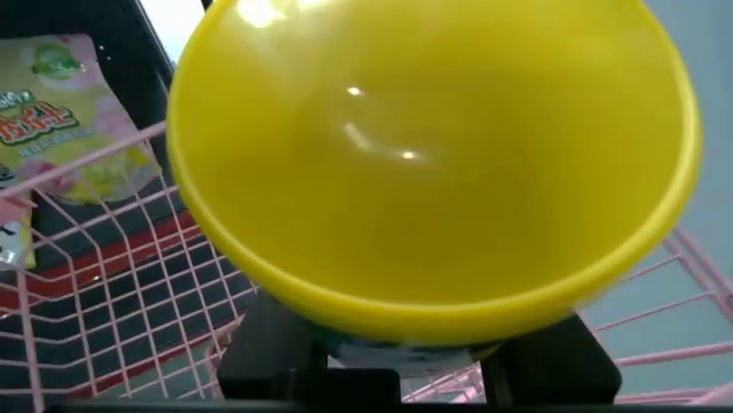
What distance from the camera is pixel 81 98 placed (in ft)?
1.272

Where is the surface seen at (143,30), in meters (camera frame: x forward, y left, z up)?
(0.559, 0.328, 0.261)

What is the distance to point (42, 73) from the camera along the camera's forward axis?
1.215ft

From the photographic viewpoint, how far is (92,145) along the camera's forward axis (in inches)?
16.88

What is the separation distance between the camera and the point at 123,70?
57.7 centimetres

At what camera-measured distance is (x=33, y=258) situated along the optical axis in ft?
1.515

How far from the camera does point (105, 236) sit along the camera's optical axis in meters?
0.486

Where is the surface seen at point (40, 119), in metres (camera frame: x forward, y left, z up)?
(0.393, 0.337, 0.090)

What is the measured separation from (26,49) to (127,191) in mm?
185

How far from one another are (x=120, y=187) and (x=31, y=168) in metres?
0.088

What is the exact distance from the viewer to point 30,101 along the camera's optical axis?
379 mm

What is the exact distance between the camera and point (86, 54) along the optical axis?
37.5 cm

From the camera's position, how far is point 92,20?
1.712 feet

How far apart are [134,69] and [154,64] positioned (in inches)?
1.13

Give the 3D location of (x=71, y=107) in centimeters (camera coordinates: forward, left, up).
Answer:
(39.1, 30.4, 10.3)
